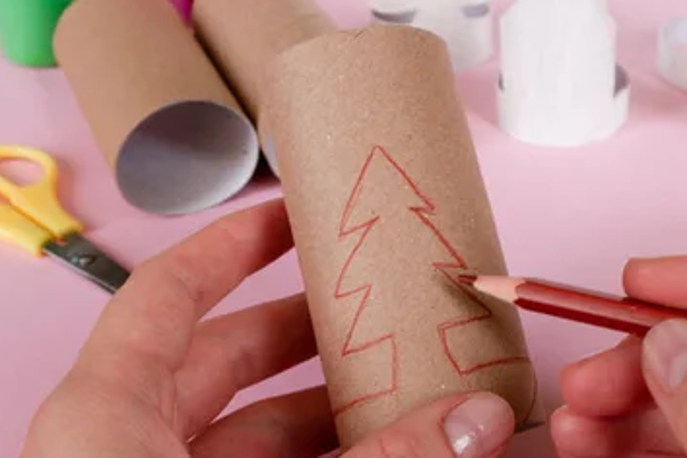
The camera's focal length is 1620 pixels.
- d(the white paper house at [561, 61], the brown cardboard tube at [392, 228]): 0.166 m
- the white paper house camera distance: 0.575 m
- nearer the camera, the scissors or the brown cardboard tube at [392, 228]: the brown cardboard tube
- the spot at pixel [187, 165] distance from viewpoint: 0.591 m
